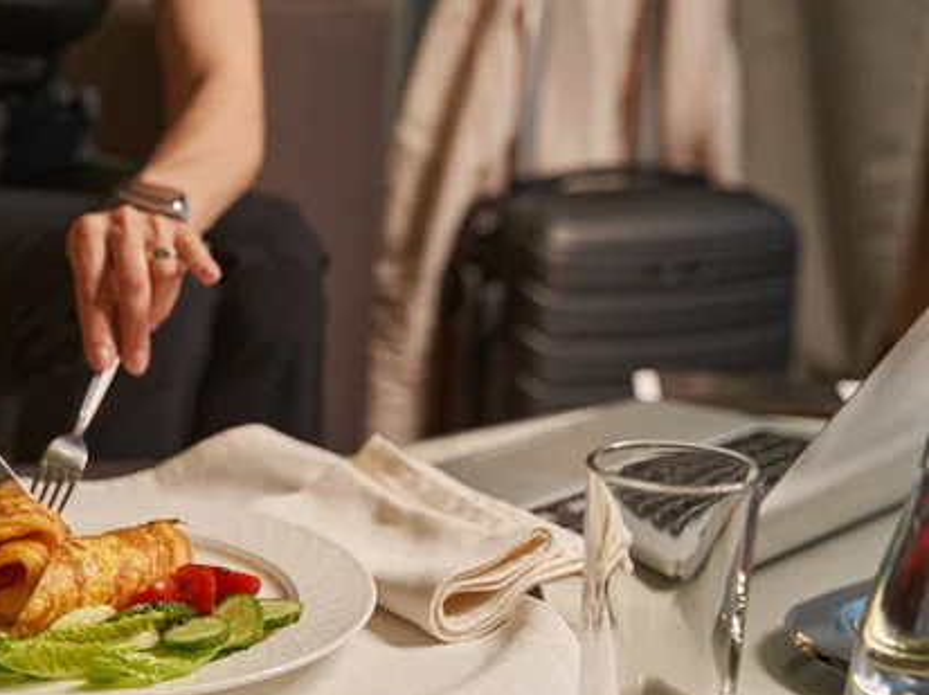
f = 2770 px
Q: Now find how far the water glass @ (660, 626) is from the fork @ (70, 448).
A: 1.3 feet
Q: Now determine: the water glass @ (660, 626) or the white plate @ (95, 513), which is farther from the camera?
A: the white plate
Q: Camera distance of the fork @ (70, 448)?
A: 4.4 feet
